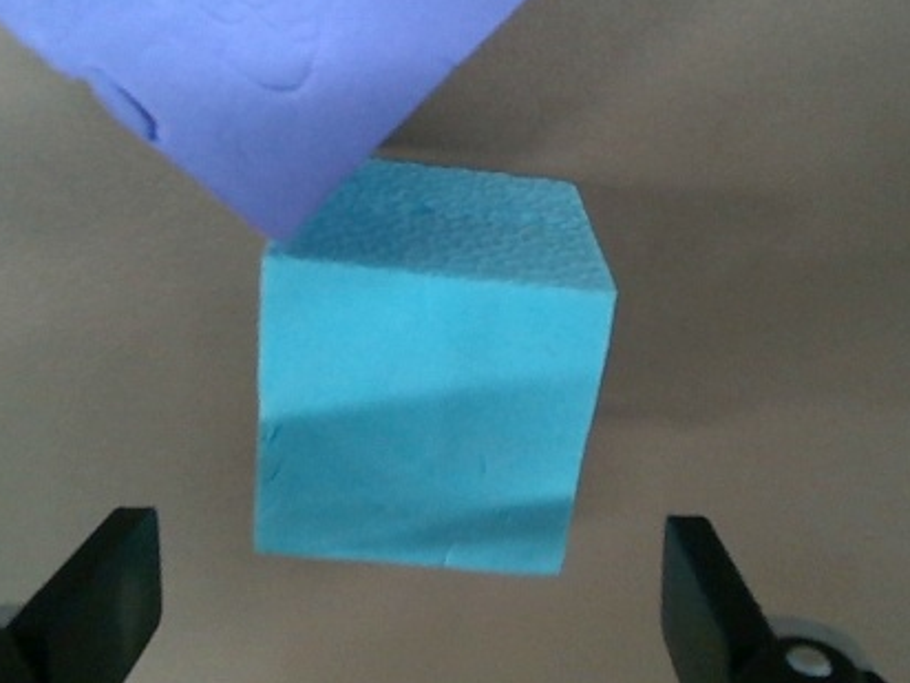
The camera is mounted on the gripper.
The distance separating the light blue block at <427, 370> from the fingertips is 1.8 in.
